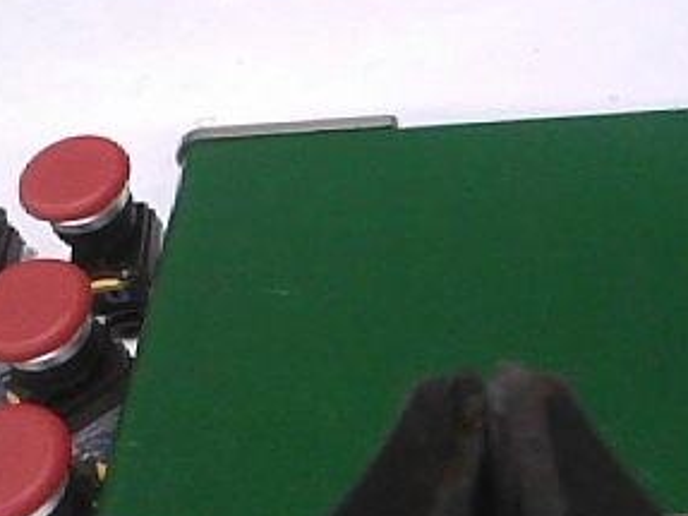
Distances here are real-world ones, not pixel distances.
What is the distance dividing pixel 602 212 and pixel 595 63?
6.09 inches

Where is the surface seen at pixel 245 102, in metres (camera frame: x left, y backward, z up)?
(0.044, -0.529, 0.070)

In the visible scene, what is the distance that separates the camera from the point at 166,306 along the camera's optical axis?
37.9cm

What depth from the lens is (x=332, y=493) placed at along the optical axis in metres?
0.328

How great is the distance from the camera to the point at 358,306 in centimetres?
36.5

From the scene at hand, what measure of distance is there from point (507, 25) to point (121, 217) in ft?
0.677

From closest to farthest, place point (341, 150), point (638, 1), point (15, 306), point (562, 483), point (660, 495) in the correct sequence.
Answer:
point (562, 483), point (660, 495), point (15, 306), point (341, 150), point (638, 1)

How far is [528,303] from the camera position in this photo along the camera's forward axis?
1.158 ft

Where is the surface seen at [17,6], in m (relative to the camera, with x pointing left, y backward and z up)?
(0.161, -0.604, 0.126)

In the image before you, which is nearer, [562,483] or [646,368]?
[562,483]

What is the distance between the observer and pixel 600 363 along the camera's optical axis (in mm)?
335

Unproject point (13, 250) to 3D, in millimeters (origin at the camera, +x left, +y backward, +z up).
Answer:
(121, -456, 3)

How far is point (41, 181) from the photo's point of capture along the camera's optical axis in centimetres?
41.6

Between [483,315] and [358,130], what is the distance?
92 mm

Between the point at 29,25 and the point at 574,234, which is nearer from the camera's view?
the point at 574,234

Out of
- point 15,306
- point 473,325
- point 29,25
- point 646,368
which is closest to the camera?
point 646,368

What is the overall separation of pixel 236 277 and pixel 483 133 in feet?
0.316

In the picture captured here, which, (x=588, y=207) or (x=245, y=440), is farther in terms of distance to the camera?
(x=588, y=207)

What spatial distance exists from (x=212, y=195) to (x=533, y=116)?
0.157m

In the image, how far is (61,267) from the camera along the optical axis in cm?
38.8

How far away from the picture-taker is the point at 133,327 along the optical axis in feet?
1.503

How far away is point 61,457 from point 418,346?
0.343 feet

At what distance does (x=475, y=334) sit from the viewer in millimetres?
350
